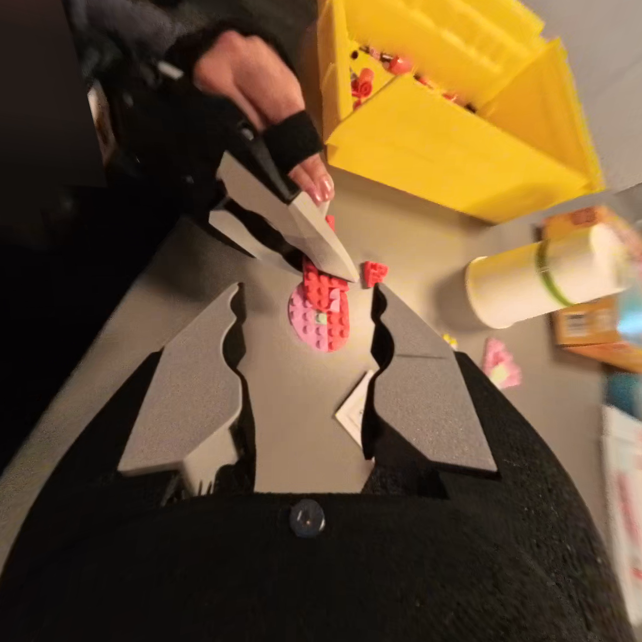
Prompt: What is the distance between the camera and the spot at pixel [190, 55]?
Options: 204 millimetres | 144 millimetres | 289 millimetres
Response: 144 millimetres

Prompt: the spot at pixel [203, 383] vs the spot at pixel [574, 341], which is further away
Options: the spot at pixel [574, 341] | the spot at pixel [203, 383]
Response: the spot at pixel [574, 341]

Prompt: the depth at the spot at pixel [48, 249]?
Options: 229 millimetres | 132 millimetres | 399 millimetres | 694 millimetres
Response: 132 millimetres

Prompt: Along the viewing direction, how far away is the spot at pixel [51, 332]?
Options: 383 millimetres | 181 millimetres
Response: 181 millimetres

